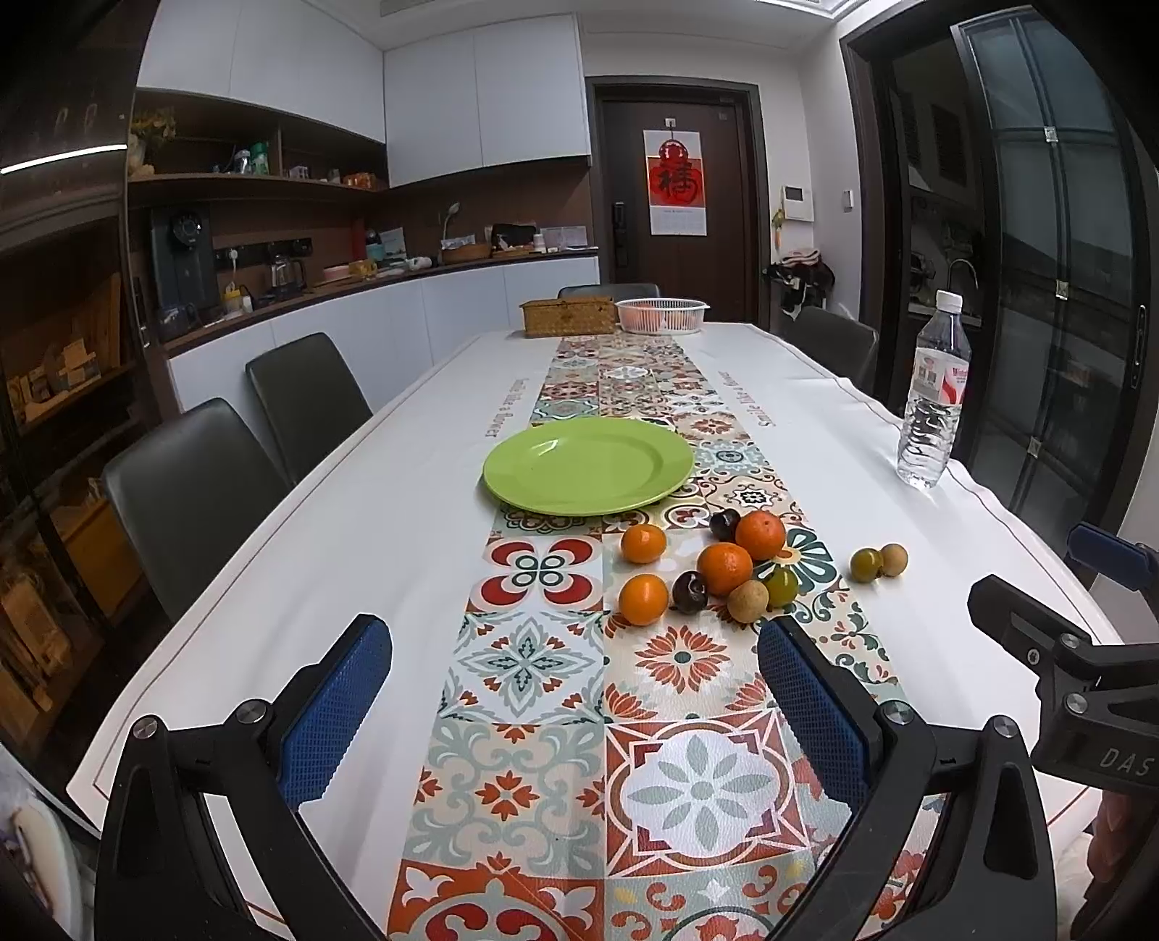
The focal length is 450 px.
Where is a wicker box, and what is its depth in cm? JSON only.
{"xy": [569, 315], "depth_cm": 115.6}
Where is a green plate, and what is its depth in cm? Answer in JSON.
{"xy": [577, 465], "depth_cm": 48.1}
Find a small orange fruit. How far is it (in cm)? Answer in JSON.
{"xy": [645, 593], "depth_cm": 27.9}
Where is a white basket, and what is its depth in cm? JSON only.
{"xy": [645, 315], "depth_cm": 112.3}
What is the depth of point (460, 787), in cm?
19.0
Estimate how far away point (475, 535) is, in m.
0.39
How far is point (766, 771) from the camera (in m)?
0.18
